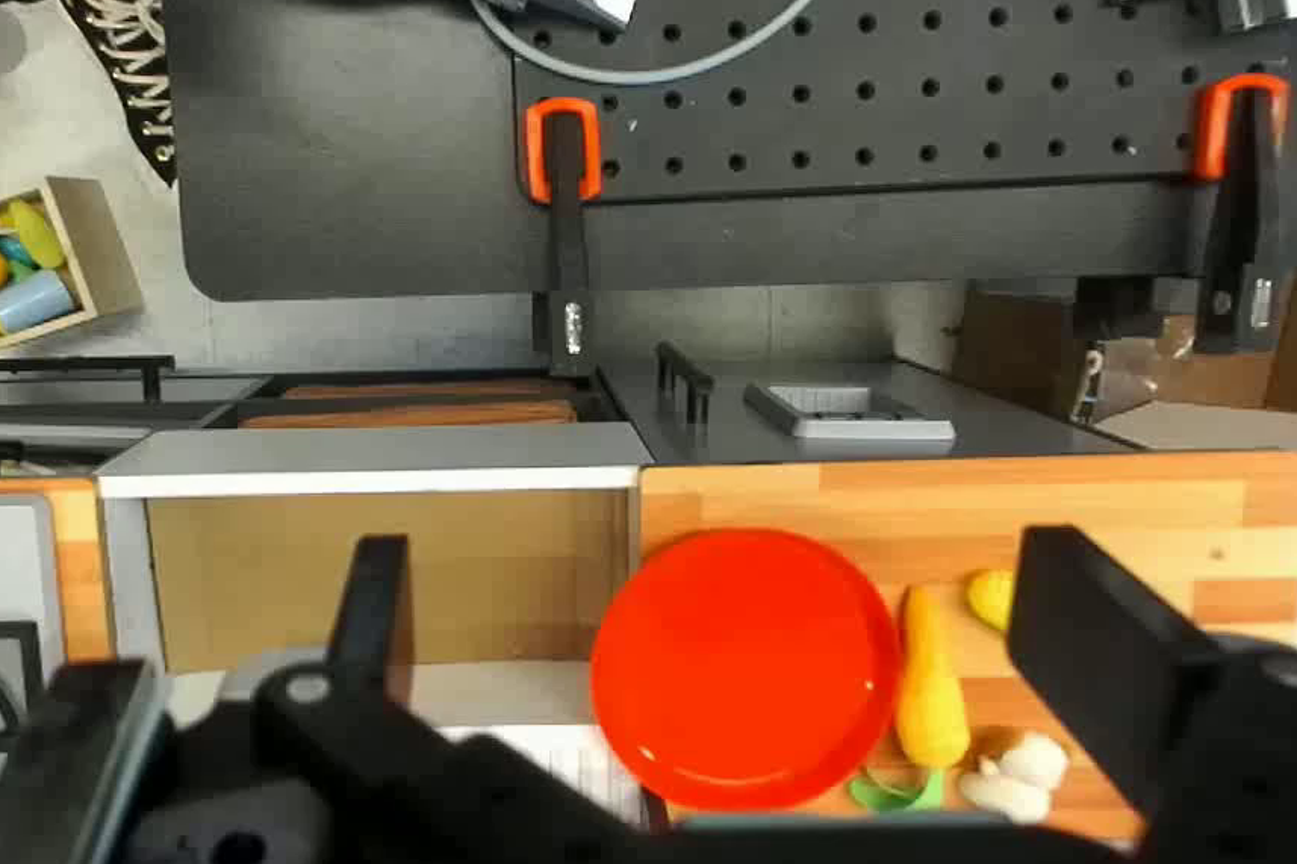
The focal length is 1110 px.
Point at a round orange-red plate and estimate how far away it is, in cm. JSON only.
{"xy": [746, 642], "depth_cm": 67.8}
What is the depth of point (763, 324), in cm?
128.7
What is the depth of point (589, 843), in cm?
8.5
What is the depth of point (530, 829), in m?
0.087
